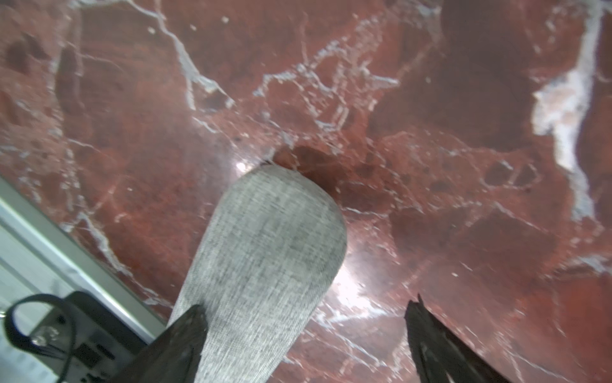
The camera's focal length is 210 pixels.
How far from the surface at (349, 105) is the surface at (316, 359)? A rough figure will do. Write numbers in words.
sixteen centimetres
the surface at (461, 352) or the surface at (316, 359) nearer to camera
the surface at (461, 352)
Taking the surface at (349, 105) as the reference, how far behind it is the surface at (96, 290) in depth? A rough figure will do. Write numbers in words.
five centimetres
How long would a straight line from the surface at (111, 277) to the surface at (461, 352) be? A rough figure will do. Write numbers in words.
twenty centimetres
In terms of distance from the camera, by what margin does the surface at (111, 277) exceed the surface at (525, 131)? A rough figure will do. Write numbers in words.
five centimetres
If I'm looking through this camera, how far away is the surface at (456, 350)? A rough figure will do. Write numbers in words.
seven centimetres
